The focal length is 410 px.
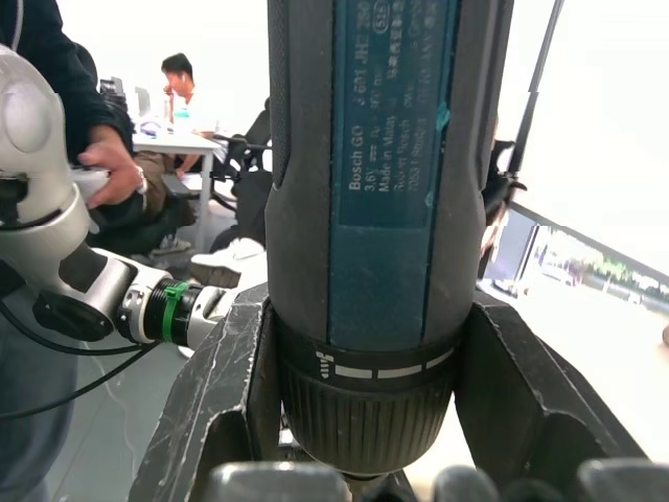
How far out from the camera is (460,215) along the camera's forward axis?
0.065m

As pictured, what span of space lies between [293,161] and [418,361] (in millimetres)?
40

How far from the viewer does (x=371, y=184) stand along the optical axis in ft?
0.198

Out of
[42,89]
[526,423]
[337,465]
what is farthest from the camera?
[42,89]

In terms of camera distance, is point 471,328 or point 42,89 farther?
point 42,89

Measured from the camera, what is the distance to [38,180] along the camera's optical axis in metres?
0.270

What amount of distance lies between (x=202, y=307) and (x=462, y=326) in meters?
0.305

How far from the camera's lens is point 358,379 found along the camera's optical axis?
2.79 inches

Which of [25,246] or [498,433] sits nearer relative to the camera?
[498,433]

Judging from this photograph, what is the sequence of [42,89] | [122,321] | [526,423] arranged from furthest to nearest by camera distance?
[122,321] → [42,89] → [526,423]

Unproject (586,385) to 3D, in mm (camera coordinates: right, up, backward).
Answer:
(38, -21, -61)

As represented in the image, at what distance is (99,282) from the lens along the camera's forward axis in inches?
13.39

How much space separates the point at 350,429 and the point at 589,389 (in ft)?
0.129

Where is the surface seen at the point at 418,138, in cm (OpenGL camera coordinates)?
(1.2, 1.6, -5.9)

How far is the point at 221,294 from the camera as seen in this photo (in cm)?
36.8

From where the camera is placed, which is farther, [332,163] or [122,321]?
[122,321]

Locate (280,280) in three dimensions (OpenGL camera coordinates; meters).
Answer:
(-0.009, -0.006, -0.072)

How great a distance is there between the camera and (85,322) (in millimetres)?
335

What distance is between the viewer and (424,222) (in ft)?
0.204

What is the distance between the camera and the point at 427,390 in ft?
0.250

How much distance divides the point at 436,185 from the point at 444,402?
0.048 m

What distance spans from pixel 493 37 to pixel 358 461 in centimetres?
7.7
